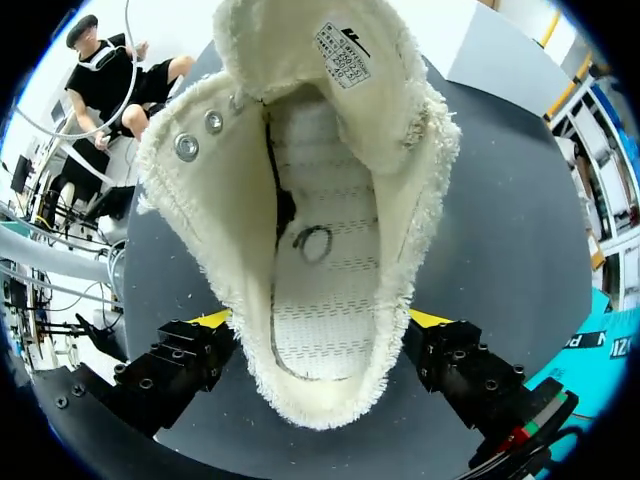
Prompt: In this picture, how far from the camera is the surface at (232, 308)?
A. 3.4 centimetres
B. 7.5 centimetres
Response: B

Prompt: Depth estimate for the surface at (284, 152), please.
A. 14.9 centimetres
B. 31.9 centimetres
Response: A

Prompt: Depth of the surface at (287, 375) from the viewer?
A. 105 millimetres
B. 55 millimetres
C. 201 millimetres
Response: A

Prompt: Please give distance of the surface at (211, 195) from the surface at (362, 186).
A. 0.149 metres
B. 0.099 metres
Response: B

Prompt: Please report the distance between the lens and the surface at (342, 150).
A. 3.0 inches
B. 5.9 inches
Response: B

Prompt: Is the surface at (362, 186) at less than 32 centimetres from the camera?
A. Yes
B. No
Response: A

